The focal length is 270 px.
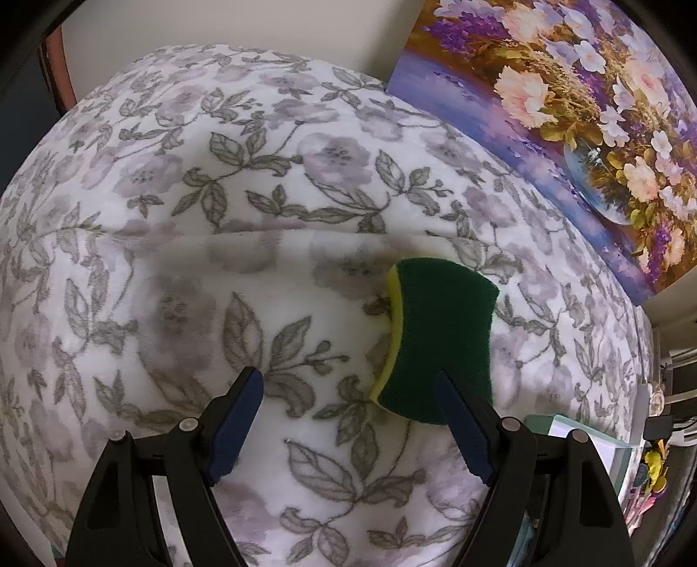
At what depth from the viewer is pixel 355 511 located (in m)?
0.131

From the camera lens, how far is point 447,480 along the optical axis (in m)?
0.148

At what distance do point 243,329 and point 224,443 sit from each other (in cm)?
9.0

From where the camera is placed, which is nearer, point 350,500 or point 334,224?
point 350,500

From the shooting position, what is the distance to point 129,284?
0.139 metres

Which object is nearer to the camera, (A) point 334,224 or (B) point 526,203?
(A) point 334,224

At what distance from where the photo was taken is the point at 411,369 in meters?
0.138

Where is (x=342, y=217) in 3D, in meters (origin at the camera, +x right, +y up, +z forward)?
(-0.004, 0.060, 0.190)

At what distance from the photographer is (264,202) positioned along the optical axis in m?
0.180

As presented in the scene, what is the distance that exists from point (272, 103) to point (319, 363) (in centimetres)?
25.9

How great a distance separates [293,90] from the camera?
0.231 meters

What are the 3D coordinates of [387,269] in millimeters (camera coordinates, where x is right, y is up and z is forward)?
(28, 21, 183)

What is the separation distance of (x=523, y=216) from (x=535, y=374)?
0.569 feet

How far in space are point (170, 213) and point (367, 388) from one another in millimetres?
188

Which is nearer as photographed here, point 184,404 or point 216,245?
point 184,404

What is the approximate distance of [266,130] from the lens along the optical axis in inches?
8.02

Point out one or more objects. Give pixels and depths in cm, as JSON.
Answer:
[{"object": "blanket", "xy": [174, 261], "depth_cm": 14.8}]

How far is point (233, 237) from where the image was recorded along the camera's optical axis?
0.153m
